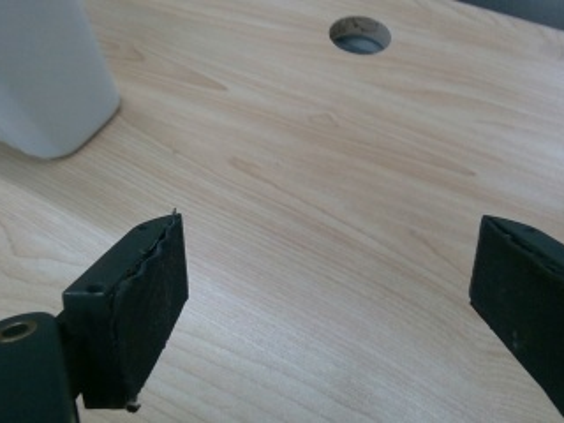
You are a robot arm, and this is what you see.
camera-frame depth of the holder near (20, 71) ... 18.9 centimetres
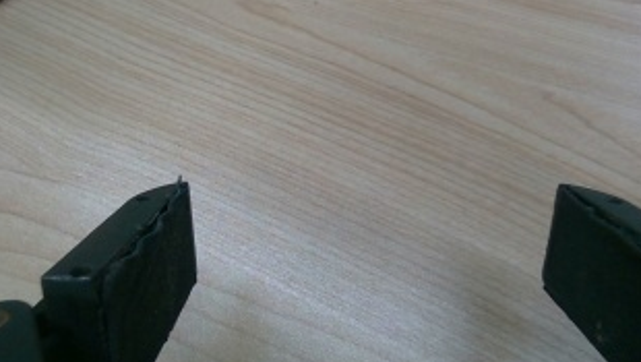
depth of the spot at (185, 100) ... 15.6 centimetres
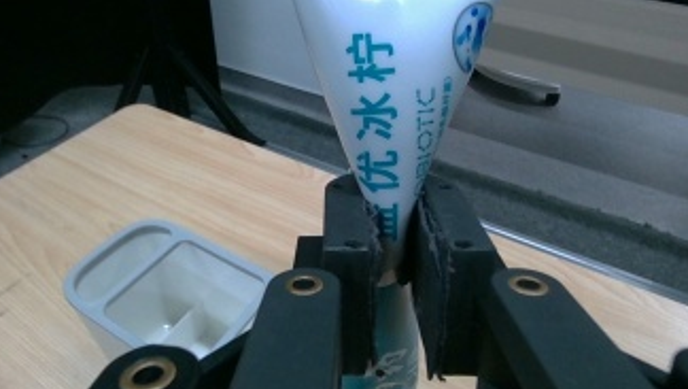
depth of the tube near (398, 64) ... 7.4 centimetres
